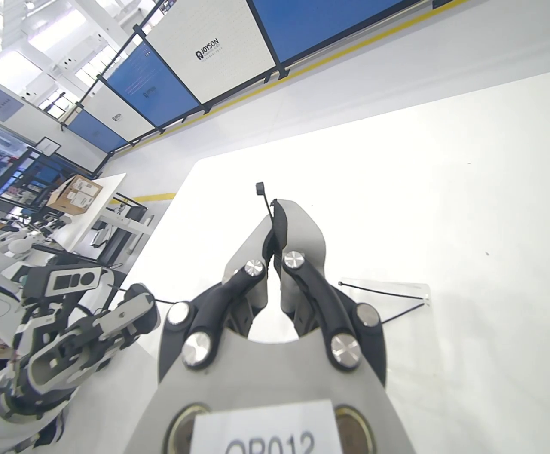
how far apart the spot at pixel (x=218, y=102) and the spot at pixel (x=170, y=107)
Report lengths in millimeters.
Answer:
I get 918 millimeters.
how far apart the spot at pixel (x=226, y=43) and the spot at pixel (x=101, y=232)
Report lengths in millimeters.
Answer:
I get 2750 millimeters.
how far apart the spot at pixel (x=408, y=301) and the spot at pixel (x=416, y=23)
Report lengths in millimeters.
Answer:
I get 2233 millimeters.
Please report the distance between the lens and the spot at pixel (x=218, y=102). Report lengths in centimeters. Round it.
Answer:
Looks like 279 centimeters.
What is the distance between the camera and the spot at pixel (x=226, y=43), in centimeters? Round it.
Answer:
I'd estimate 210 centimeters.
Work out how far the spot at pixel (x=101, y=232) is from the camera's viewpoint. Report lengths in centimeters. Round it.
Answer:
Around 248 centimeters.
